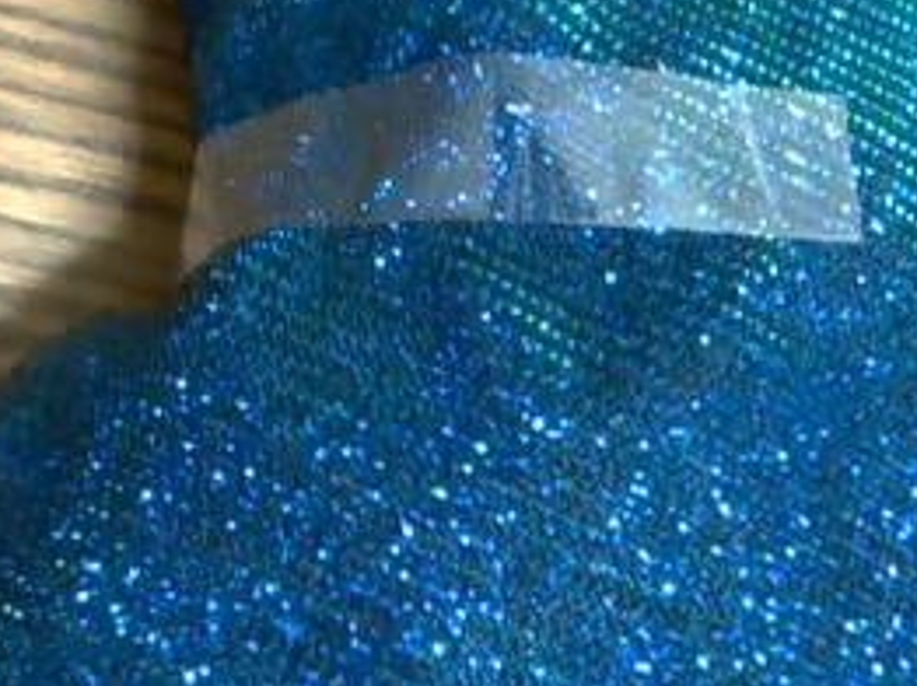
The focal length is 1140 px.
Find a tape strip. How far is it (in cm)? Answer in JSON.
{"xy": [516, 159], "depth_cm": 9.7}
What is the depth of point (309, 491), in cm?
8.7
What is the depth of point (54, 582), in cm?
8.4
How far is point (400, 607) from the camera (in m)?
0.084
